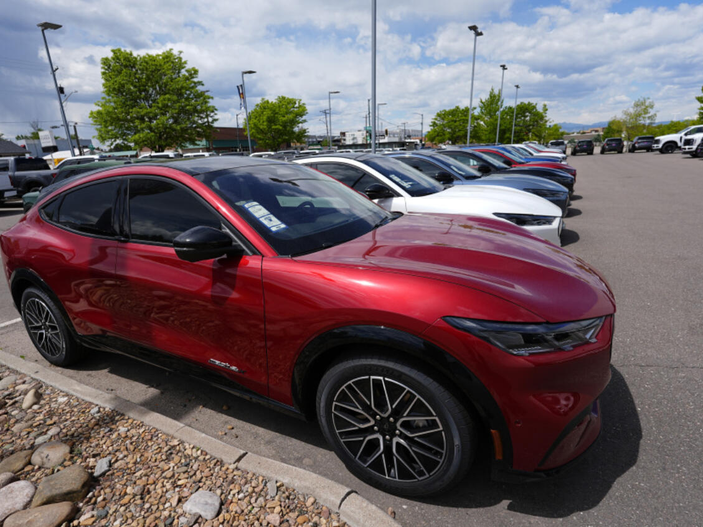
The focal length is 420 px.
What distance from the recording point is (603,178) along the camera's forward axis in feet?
55.4

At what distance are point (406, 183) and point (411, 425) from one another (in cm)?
399

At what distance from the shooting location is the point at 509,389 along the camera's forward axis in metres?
1.71

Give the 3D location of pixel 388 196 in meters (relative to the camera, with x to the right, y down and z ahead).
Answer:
(0.45, -0.80, 5.11)

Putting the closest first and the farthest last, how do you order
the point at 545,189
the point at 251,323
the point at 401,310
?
the point at 401,310, the point at 251,323, the point at 545,189

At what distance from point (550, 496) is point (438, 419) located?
0.75 m

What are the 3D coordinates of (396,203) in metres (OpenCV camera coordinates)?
(0.55, -0.73, 5.19)

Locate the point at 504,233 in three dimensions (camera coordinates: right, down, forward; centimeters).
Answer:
(104, -21, 286)

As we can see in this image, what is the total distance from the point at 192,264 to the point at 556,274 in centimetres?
194

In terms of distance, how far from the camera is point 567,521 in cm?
191

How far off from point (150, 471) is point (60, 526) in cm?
43

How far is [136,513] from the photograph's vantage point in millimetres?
2048

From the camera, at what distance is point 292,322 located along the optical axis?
207 centimetres

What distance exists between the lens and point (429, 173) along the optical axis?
24.9 ft

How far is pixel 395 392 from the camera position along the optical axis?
1.94 metres

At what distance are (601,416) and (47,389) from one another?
3761 millimetres

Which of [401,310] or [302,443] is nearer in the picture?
[401,310]

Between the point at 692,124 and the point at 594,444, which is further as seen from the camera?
the point at 692,124

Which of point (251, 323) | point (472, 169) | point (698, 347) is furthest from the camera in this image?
point (472, 169)

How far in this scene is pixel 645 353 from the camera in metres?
3.25

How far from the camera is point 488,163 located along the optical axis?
10.5 meters

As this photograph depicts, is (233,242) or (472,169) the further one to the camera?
(472,169)

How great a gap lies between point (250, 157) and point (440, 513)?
2726 mm
